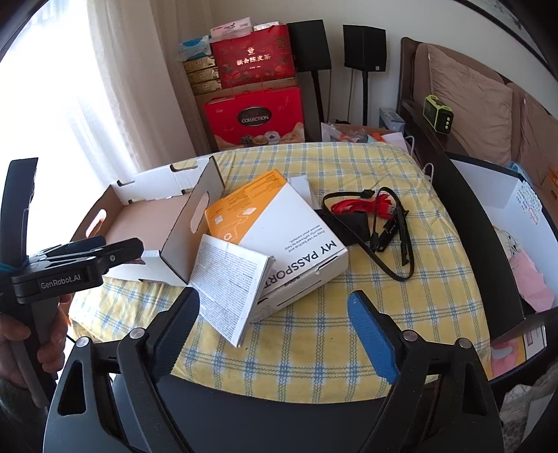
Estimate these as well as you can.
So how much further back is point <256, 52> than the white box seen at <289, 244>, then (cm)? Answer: Approx. 36.7 cm.
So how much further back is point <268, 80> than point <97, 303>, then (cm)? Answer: Approx. 40.9 cm.
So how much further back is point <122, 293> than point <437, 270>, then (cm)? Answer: Approx. 4.0 cm.
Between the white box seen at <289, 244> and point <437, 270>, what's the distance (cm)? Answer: Approx. 17.9 cm.
